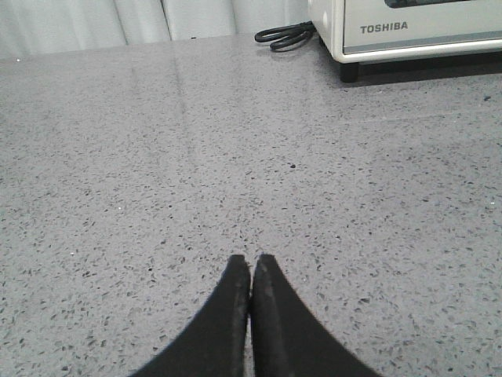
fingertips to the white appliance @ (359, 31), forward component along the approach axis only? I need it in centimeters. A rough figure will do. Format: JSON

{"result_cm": 27}

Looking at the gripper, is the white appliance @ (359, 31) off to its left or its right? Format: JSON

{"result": "right"}

